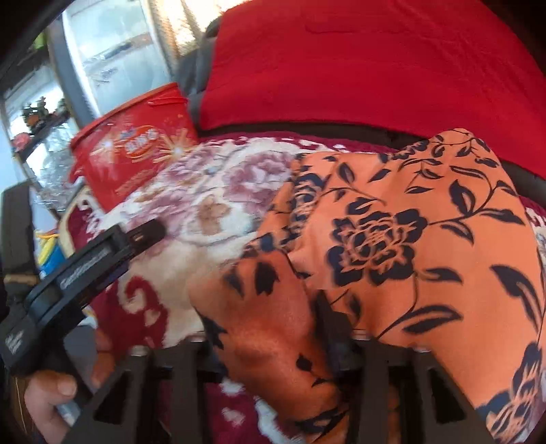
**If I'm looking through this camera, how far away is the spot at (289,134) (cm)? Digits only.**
36.3

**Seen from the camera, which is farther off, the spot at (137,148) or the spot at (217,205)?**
spot at (137,148)

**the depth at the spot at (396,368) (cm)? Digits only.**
6.2

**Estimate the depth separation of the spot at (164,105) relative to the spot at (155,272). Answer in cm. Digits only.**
15.9

